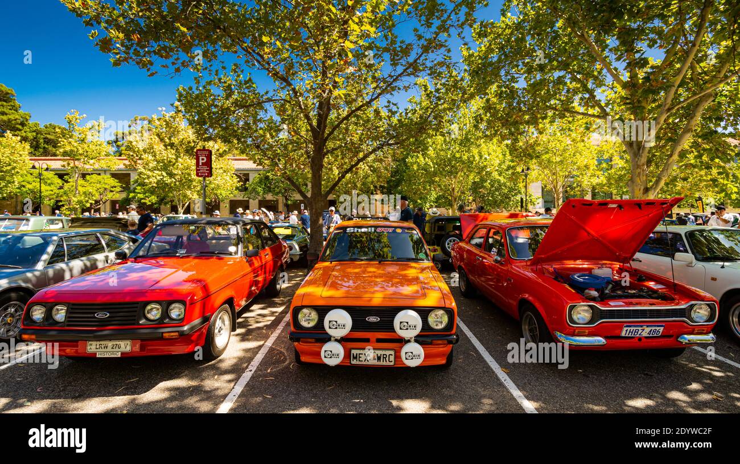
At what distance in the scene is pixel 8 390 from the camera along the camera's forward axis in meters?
3.32

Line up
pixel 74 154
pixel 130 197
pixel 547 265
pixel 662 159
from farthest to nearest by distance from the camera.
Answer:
pixel 130 197 → pixel 74 154 → pixel 662 159 → pixel 547 265

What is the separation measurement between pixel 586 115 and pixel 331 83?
7.45 metres

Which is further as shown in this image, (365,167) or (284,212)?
(284,212)

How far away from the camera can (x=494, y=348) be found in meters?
4.43

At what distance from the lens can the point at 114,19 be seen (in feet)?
20.7

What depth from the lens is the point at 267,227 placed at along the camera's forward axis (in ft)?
23.0

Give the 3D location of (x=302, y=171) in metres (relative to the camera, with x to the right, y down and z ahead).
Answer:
(-2.64, -2.37, 12.59)

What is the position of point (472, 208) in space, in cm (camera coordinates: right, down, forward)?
(984, -229, 3075)

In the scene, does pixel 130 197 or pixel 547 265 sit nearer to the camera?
pixel 547 265

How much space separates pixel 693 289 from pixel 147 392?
6287mm

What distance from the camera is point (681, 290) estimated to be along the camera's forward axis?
3.95 m

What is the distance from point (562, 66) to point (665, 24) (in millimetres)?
2232

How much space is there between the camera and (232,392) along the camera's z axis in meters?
3.31

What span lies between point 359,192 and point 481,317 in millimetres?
30928

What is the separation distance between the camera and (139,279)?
374 centimetres

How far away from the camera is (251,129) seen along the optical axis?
30.7ft

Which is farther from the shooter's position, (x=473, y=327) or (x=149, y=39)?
(x=149, y=39)

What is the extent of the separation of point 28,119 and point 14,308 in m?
61.1

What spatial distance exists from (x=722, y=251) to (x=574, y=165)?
66.1 feet

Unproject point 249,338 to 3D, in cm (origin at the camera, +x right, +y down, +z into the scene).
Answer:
(-178, 157, 473)

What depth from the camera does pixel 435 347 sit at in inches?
128
